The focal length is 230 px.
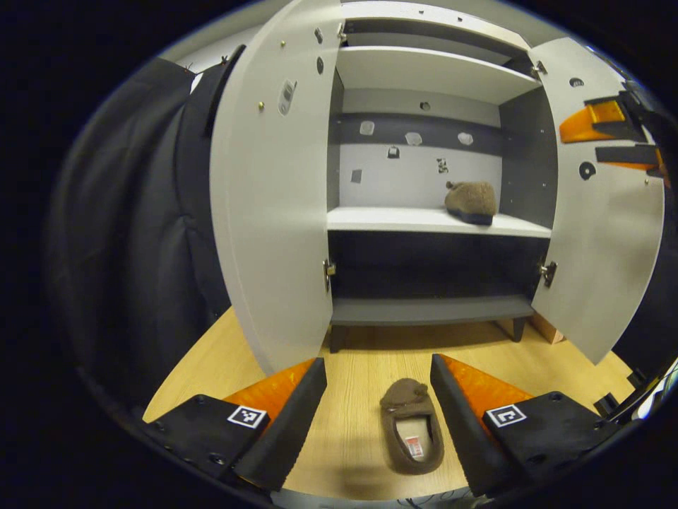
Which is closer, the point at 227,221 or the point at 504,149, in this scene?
the point at 227,221

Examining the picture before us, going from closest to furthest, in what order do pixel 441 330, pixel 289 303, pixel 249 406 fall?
pixel 249 406 → pixel 289 303 → pixel 441 330

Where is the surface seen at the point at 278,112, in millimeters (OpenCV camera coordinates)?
(-65, -153, 171)

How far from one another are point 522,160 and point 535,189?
0.357 ft

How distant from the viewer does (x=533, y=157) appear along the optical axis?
0.354m

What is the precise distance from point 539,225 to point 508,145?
12.02 inches

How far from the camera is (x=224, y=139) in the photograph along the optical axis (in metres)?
0.115

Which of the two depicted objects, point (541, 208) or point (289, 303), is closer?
point (289, 303)

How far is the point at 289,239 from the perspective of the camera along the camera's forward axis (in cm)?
25.1

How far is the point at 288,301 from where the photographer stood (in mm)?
249

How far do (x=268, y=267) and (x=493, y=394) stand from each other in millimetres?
201

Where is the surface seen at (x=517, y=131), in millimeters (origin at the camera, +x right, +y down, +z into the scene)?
(472, -403, 387)

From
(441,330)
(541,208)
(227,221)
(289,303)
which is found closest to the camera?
(227,221)

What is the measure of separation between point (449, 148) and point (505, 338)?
0.693m

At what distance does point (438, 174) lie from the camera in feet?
2.083

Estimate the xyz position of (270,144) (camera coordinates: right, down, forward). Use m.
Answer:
(-0.066, -0.111, 0.175)

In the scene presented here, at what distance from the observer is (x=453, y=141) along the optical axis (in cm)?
58.1

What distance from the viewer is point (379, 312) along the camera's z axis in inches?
18.91

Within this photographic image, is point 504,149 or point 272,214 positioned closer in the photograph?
point 272,214

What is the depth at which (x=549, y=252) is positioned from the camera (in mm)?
350

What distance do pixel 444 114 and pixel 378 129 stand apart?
0.231 metres

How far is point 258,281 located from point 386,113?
702 millimetres

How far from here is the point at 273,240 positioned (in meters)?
0.212
